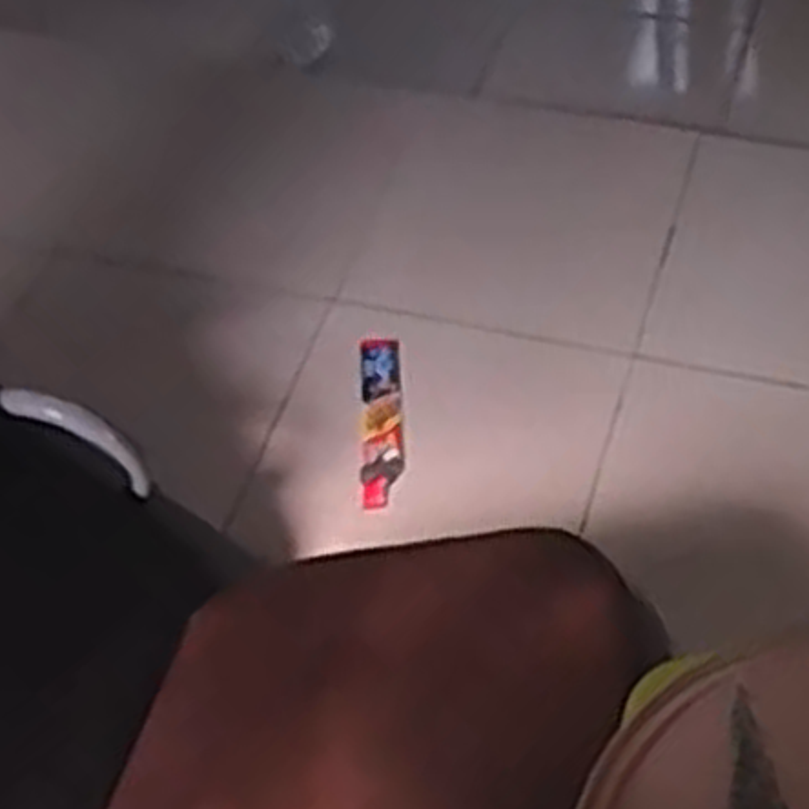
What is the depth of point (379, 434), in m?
1.60
